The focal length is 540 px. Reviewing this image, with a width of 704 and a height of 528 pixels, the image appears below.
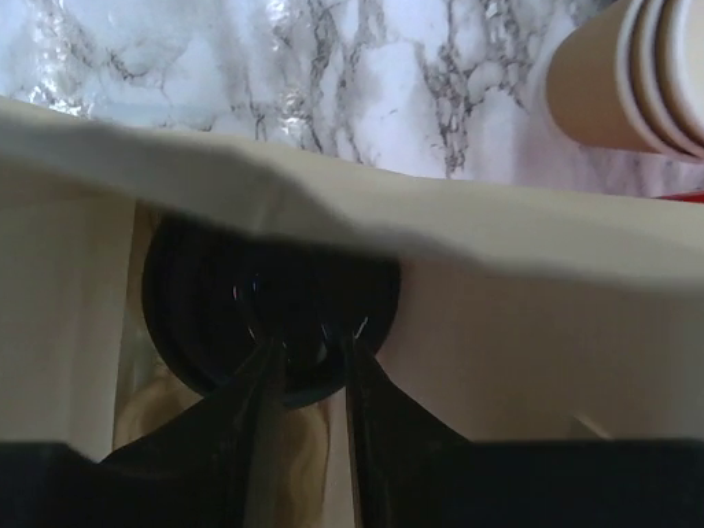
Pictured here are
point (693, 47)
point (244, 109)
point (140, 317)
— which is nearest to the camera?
point (693, 47)

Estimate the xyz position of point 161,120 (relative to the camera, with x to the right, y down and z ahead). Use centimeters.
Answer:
(-9.8, -7.4, 27.6)

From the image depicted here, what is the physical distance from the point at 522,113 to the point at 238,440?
0.905 ft

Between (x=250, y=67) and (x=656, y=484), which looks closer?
(x=656, y=484)

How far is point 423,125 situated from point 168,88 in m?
0.14

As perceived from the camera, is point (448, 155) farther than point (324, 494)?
Yes

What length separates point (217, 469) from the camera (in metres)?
0.07

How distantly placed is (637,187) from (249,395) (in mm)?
306

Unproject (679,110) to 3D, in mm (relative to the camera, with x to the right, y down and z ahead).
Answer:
(120, -56, 201)

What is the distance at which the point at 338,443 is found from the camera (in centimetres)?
27.2

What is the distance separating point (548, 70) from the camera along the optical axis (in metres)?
0.30

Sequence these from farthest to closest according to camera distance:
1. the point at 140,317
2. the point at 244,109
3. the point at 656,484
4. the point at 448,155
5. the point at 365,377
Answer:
the point at 448,155 > the point at 244,109 > the point at 140,317 > the point at 365,377 > the point at 656,484

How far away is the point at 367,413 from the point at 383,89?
0.769ft

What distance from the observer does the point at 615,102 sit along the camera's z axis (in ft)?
0.75

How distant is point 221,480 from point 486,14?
292 millimetres

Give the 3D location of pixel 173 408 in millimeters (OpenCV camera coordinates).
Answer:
(-90, 73, 267)

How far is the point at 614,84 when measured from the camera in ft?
0.74

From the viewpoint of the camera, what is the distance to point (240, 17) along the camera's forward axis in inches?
10.84

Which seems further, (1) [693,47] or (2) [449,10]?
(2) [449,10]

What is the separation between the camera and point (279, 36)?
28.0cm

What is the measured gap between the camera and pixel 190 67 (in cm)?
27.5

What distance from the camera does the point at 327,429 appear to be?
274mm

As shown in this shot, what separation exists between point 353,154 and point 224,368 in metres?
0.15
